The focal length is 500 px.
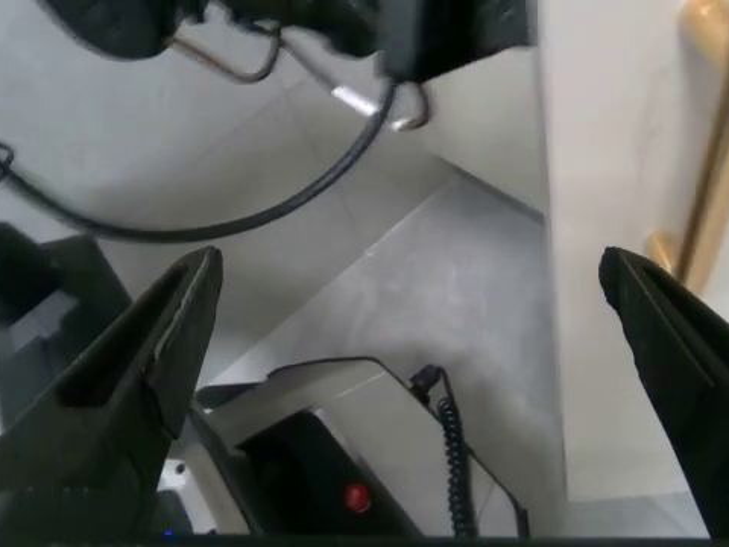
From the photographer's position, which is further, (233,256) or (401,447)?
(233,256)

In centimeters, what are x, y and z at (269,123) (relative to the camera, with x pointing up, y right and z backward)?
(23.5, -14.9, -78.4)

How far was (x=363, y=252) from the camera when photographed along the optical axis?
3.439 ft

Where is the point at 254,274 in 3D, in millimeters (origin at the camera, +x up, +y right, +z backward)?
(-1, -202, -923)

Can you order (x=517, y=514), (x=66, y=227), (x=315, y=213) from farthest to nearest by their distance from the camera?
1. (x=315, y=213)
2. (x=66, y=227)
3. (x=517, y=514)

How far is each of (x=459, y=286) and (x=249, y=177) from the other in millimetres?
420

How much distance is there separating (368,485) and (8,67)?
62.6 centimetres

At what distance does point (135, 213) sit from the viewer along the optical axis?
74.0 centimetres

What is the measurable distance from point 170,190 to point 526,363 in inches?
24.29

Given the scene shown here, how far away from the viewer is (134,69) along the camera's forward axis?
0.645 metres

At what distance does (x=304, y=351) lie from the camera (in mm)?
978

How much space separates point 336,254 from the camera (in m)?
1.010

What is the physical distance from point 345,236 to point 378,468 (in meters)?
0.536

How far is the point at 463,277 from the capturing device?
0.930 m

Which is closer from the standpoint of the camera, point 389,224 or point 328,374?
point 328,374

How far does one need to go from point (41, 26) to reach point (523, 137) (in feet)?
2.030

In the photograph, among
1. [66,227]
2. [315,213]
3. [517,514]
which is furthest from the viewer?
[315,213]

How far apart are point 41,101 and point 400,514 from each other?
636 millimetres

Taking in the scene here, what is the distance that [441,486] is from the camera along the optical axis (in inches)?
20.44

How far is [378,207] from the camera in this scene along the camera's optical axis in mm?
1007

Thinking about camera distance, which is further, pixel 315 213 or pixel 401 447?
pixel 315 213

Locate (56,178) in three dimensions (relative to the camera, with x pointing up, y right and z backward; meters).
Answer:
(0.125, -0.403, -0.658)

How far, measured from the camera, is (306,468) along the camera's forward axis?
0.585 m
